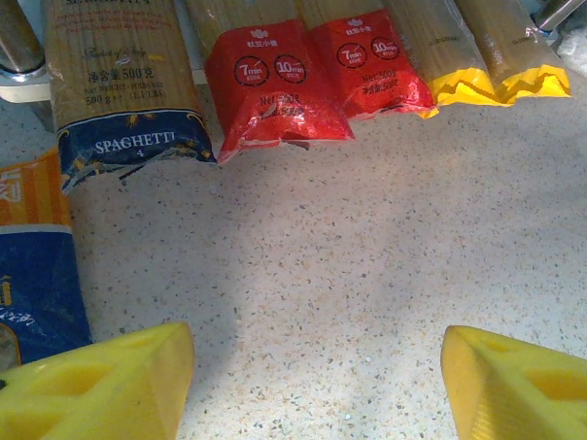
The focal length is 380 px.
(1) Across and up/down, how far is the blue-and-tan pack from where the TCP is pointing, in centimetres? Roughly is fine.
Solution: That's 11 cm left and 4 cm up.
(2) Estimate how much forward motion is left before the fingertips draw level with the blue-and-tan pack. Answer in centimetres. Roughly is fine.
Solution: Still 15 cm.
